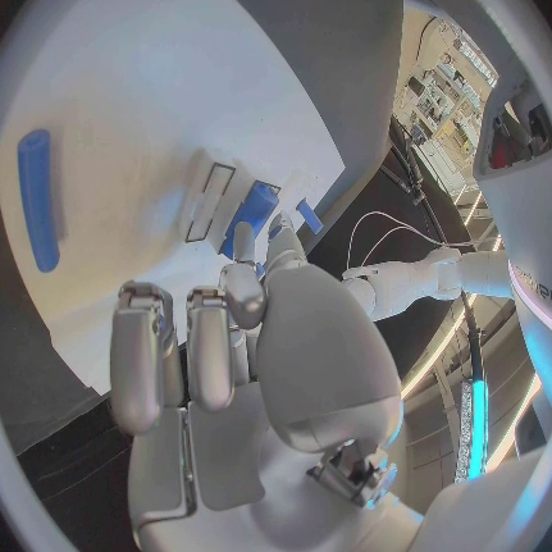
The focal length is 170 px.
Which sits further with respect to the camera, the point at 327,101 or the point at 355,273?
the point at 355,273

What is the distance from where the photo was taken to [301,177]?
0.20 meters

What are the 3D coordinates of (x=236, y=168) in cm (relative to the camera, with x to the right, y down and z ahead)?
(-2.6, -5.7, 10.4)

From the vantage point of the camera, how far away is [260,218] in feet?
0.44

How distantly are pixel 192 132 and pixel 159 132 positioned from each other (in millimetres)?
19

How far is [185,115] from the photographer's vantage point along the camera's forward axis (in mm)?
66

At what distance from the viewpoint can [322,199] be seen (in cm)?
33.6

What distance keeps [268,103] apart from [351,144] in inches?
8.25

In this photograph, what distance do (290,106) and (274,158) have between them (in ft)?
0.13

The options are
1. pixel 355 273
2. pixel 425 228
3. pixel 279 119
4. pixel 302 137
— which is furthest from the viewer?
pixel 425 228

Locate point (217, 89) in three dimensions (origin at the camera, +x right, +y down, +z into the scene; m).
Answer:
(-0.030, -0.077, 0.066)

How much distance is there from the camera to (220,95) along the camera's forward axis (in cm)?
7.1

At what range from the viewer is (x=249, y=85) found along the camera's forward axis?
0.08 metres

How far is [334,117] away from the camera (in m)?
0.16

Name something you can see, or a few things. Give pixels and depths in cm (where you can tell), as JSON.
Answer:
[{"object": "blue block", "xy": [255, 215], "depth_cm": 13.3}, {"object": "blue bar", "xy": [36, 200]}]

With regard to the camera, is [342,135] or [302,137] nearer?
[302,137]

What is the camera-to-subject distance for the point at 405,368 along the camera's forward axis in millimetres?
920

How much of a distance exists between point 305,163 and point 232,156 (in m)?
0.11
